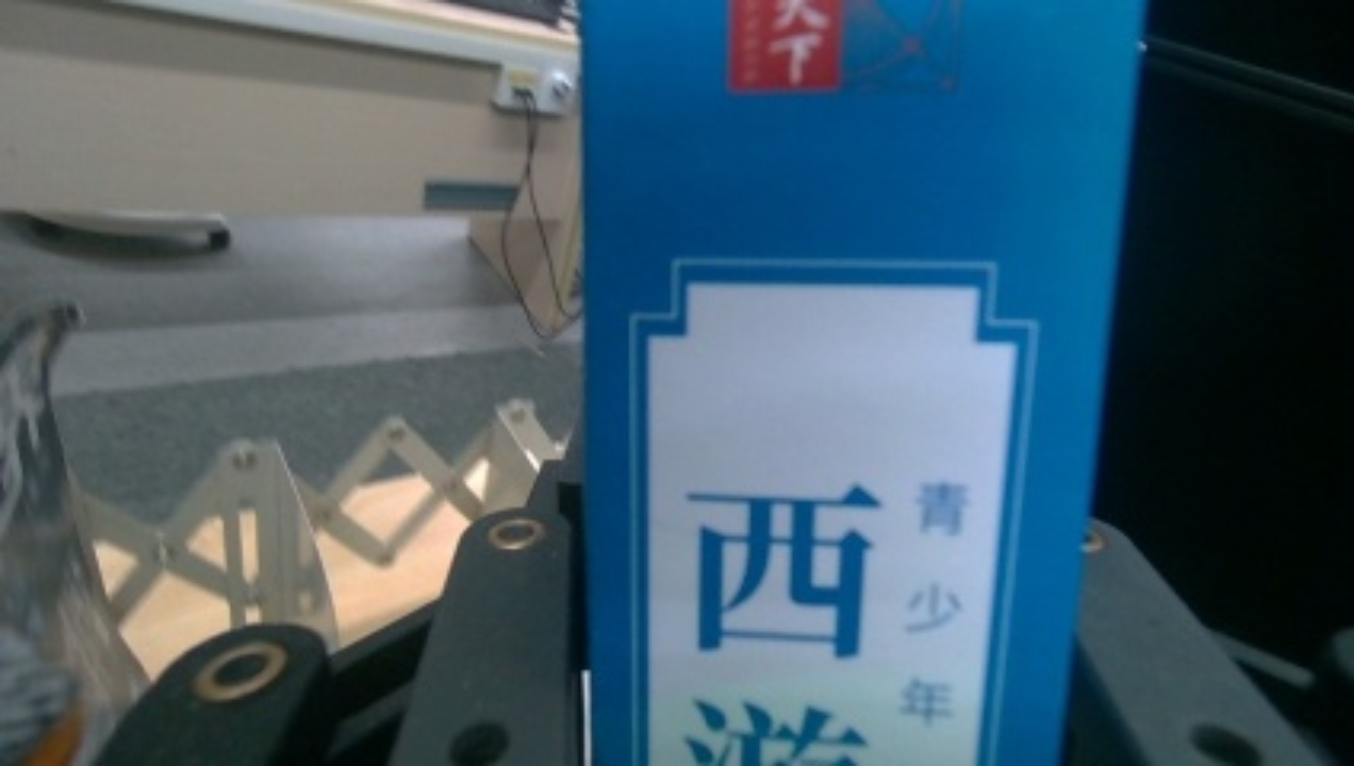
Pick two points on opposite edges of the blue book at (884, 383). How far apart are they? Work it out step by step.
Physical size ≈ 4.0 cm
Edge pixels: (589, 383), (1100, 383)
Apparent size = 1100 − 589 = 511 px
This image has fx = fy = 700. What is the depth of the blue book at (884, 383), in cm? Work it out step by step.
Depth = focal length × physical size / apparent size = 700 × 4.0 / 511 = 5.5 cm
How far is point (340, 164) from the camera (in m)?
1.381
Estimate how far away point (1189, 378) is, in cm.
101.0
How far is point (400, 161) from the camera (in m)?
1.444
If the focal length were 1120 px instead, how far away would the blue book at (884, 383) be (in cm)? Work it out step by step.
Depth = focal length × physical size / apparent size = 1120 × 4.0 / 511 = 8.8 cm
